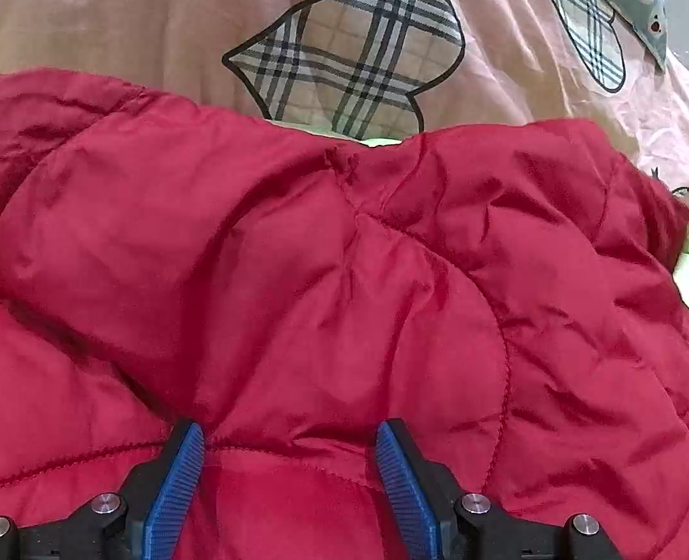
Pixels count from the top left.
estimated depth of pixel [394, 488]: 9.1 cm
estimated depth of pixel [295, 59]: 22.8 cm
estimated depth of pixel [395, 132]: 27.0 cm
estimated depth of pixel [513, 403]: 11.9 cm
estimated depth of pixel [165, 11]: 19.2 cm
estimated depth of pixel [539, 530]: 6.5 cm
